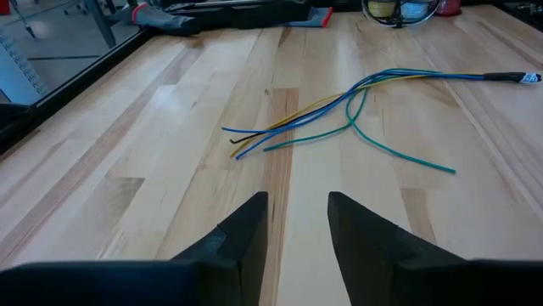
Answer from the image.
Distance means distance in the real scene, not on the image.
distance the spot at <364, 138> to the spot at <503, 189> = 119 mm
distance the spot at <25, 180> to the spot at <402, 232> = 380 mm
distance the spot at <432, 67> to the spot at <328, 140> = 213 mm
